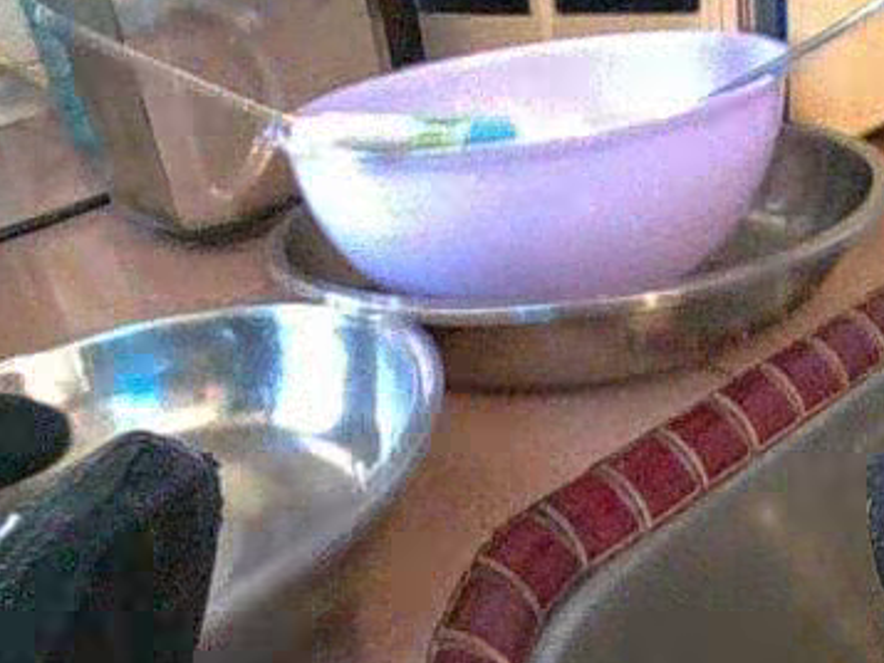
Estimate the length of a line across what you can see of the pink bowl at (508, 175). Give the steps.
Actual span ≈ 11.8 cm
Edges: (306, 195), (772, 149)
Span in pixels = sqrt((772 - 306)^2 + (195 - 149)^2) = 468 px
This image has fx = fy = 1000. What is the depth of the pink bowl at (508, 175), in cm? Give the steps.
Depth = focal length * actual span / span in pixels = 1000 * 11.8 / 468 = 25.2 cm
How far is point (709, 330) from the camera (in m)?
0.239
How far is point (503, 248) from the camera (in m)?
0.235
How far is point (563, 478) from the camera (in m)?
0.228
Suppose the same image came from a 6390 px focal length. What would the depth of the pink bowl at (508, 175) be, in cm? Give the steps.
Depth = focal length * actual span / span in pixels = 6390 * 11.8 / 468 = 161.1 cm
